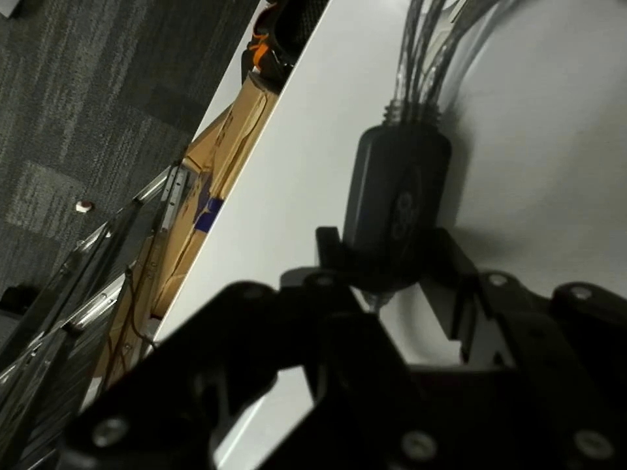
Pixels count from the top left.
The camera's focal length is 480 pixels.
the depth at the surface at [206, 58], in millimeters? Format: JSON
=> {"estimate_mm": 1566}
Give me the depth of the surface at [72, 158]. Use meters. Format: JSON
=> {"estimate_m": 1.632}
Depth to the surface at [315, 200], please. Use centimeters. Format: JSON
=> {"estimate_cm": 53.7}
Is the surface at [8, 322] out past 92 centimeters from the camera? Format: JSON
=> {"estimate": true}
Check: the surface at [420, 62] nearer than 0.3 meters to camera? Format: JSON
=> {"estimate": true}
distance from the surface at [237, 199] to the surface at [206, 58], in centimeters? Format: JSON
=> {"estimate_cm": 120.5}
